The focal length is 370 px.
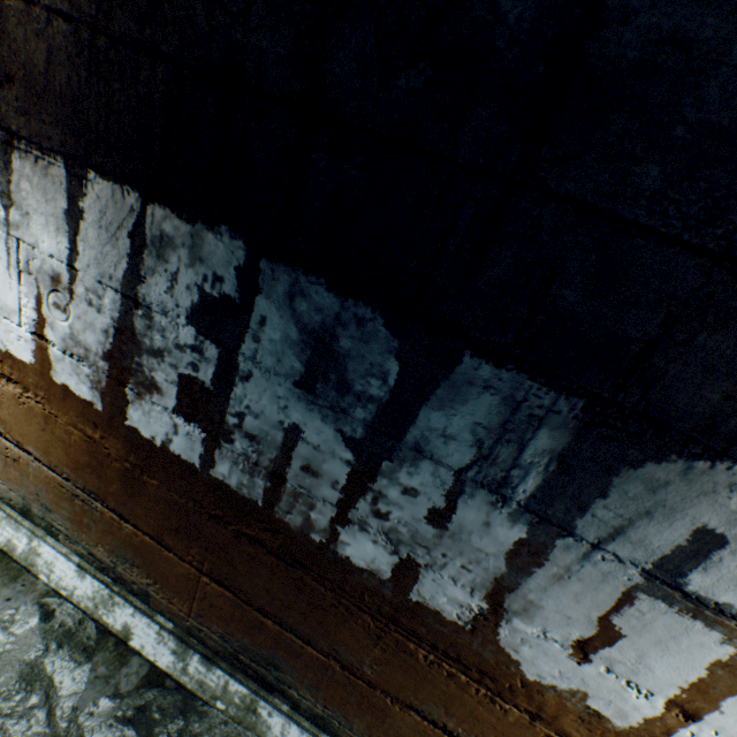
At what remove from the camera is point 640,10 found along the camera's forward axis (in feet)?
1.85

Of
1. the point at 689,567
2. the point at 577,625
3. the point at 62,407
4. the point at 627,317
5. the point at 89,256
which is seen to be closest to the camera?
the point at 627,317

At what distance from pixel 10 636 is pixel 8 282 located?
57.0 inches

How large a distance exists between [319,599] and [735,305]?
1418mm

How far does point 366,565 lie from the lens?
1192 mm

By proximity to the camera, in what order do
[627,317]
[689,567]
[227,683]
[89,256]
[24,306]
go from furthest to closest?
[227,683], [24,306], [89,256], [689,567], [627,317]

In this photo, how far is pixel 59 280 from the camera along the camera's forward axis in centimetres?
127

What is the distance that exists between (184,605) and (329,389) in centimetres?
132

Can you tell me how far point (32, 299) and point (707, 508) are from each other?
212cm

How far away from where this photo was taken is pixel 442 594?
112 centimetres

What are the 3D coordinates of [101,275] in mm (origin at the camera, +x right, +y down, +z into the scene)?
(-867, -301, 1198)

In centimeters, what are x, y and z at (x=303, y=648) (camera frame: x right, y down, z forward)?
(-25, 109, 143)

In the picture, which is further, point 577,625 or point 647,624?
point 577,625

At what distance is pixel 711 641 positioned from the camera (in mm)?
897

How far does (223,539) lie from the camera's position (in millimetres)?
1390

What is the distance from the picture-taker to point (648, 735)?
1.03m

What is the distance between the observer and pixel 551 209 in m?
0.73

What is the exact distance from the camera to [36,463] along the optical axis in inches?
65.6

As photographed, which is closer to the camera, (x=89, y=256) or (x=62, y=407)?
(x=89, y=256)

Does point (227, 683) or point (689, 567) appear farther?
point (227, 683)

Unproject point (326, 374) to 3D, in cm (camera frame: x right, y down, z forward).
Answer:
(-12, 2, 103)

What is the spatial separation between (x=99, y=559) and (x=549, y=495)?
78.1 inches

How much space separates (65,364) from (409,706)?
5.86ft
